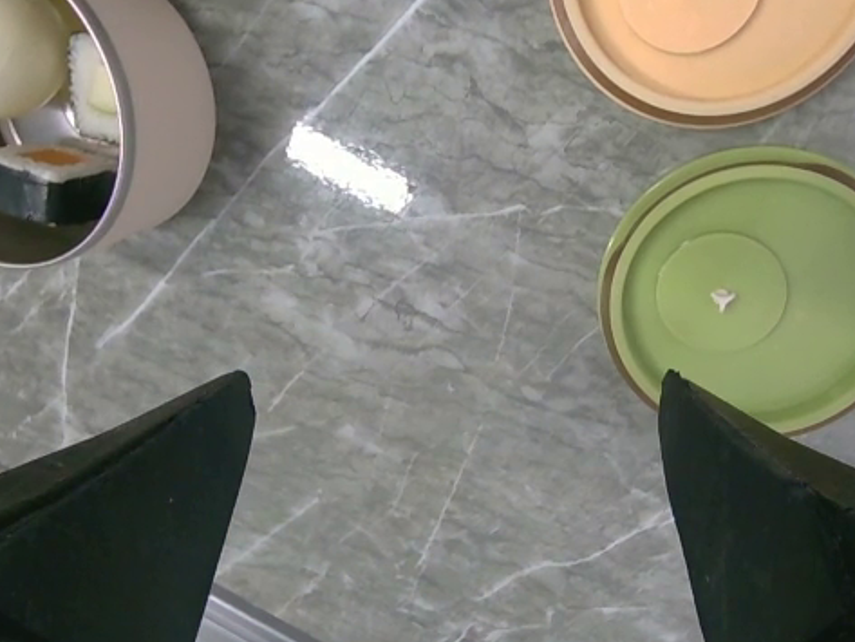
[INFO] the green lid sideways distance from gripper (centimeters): right: 11
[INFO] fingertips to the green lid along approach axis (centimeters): 9
